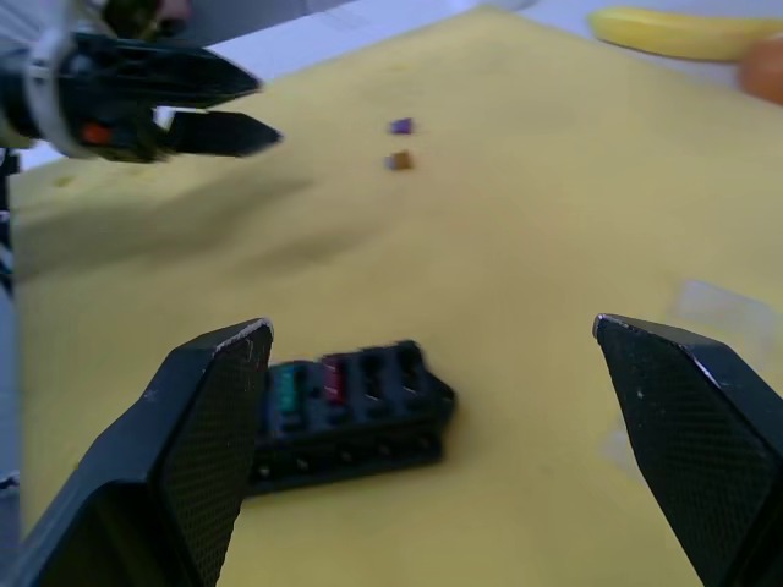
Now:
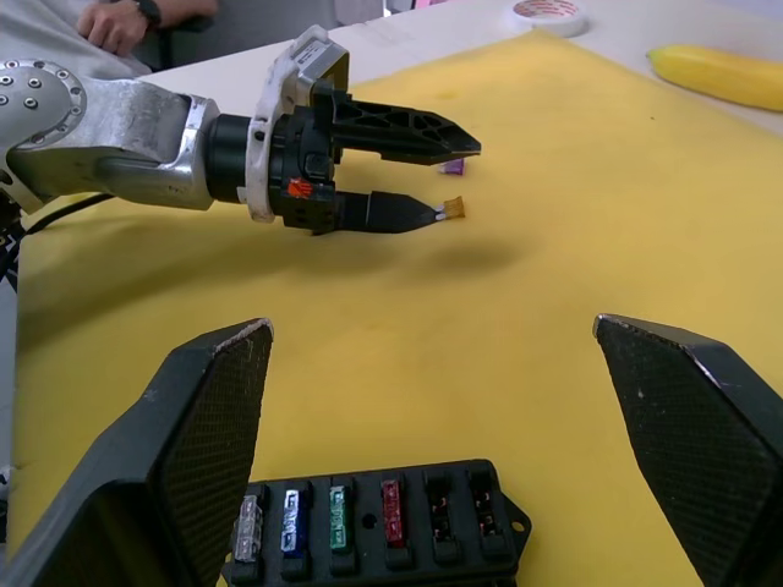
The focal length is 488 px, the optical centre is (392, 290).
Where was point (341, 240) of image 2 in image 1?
[298, 195]
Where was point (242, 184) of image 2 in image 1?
moved
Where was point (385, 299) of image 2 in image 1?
[337, 238]
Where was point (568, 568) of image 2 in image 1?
[491, 429]
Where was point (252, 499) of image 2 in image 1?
hidden
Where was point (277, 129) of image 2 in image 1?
moved
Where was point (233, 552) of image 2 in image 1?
hidden
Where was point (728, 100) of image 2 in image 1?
[659, 54]
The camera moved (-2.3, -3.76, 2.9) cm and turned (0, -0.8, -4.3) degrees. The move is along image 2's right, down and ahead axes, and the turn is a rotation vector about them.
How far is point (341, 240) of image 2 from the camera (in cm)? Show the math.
Match in image 1: (298, 195)
Lens distortion: small
Corrected for the turn = (298, 195) rotated by (0, 0.8, 4.3) degrees = (312, 189)
Parallax in y = 189 - 240 = -51 px
Pixels from centre = 189 - 290 = -101 px
Depth = (focal length * move down - pixels from centre * move ahead) / parallax = (488 * (-3.76) - (-101) * 2.9) / (-51) = (-1834.88 - (-292.9)) / (-51) = -1541.98 / (-51) = 30.2 cm
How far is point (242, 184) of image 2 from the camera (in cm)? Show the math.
Match in image 1: it moved, so can't triangulate
Estimated depth: about 27.8 cm
